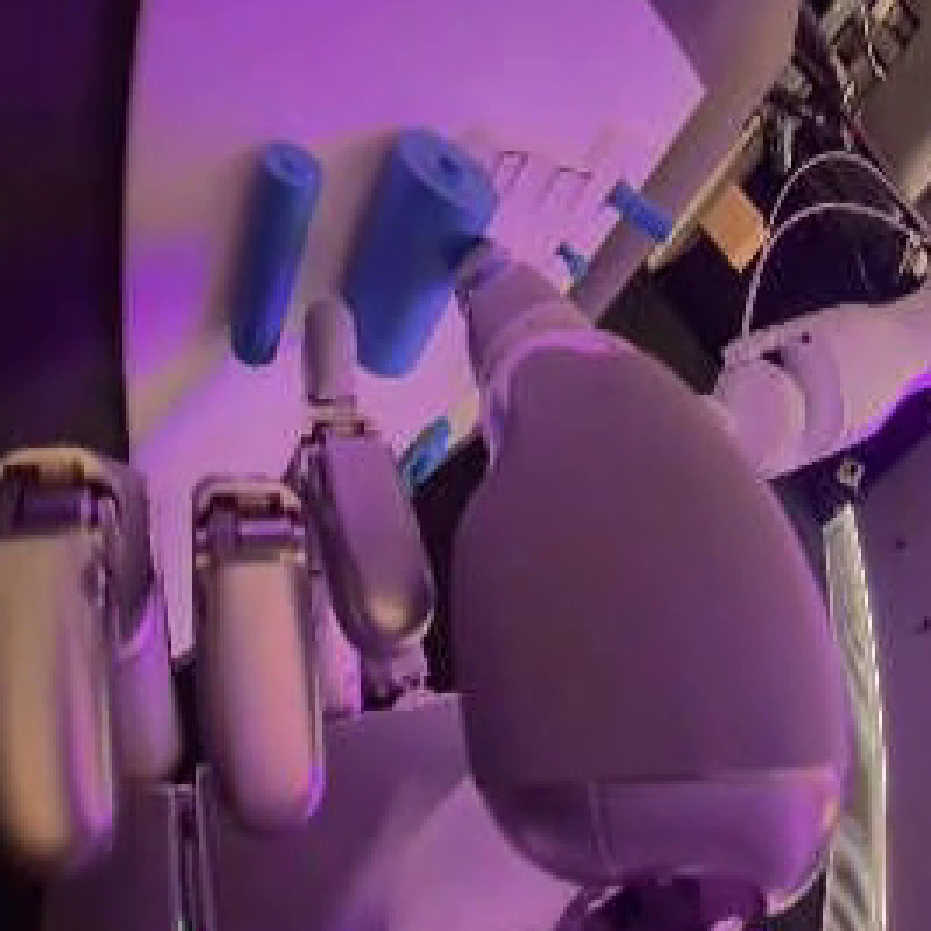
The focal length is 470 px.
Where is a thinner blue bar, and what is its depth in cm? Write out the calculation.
Position in the image: (274, 243)
Edges: (243, 361), (294, 146)
Span in the image = √((294 - 243)² + (361 - 146)²) = 221 px
Physical span ≈ 4.7 cm
Depth = focal length · physical span / span in the image = 470 · 4.7 / 221 = 10.0 cm
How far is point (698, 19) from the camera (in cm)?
20.4
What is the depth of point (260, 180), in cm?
9.1
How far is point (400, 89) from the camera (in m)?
0.112
